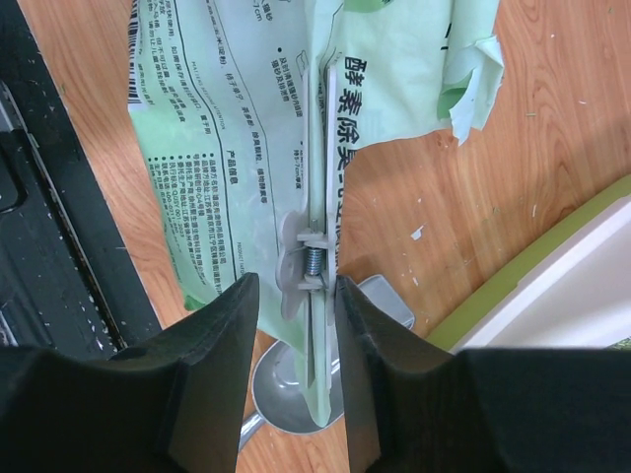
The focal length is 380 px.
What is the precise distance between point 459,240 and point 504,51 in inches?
6.53

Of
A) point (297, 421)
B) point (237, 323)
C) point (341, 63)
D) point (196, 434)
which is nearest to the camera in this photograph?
point (196, 434)

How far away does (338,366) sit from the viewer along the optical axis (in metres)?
0.326

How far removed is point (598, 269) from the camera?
24.7 centimetres

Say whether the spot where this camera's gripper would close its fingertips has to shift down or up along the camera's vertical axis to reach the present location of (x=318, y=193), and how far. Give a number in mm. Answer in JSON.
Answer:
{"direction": "up", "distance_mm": 35}

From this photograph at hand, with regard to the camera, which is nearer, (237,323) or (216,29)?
(237,323)

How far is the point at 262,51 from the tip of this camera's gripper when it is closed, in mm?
102

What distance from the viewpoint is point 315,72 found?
0.467 ft

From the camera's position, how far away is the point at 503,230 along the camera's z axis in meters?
0.343

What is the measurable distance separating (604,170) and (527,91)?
10.8 cm

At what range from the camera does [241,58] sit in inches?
6.72

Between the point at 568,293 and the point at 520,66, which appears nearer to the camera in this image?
the point at 568,293

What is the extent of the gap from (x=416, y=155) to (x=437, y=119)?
0.470ft

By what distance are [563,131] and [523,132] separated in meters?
0.040

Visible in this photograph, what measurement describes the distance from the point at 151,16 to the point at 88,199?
0.177 meters

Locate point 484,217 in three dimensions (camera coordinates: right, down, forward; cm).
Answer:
(15.2, -1.5, 33.9)

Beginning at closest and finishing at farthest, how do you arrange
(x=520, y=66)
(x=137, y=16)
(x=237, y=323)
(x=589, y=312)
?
(x=237, y=323) < (x=137, y=16) < (x=589, y=312) < (x=520, y=66)

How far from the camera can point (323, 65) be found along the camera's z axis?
14.4 centimetres

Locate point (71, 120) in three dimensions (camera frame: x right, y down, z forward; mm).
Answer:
(-178, -84, 280)

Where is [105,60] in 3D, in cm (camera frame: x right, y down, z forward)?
(-15.3, -12.8, 27.9)

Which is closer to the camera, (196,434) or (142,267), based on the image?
(196,434)

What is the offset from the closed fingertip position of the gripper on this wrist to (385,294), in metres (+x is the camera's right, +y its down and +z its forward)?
(0.063, 0.028, 0.153)

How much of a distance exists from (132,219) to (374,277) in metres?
0.192

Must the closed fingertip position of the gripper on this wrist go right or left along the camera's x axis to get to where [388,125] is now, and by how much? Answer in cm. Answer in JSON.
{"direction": "right", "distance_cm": 4.2}

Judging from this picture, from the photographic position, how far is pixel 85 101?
0.280 meters

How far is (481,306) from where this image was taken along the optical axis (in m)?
0.295

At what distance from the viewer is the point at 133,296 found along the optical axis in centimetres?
31.0
